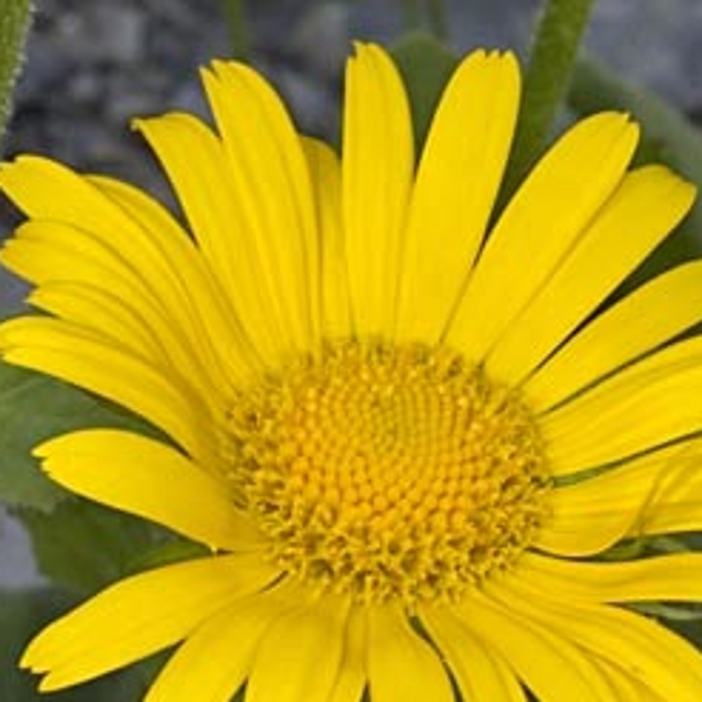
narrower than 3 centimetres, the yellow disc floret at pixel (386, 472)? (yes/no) yes
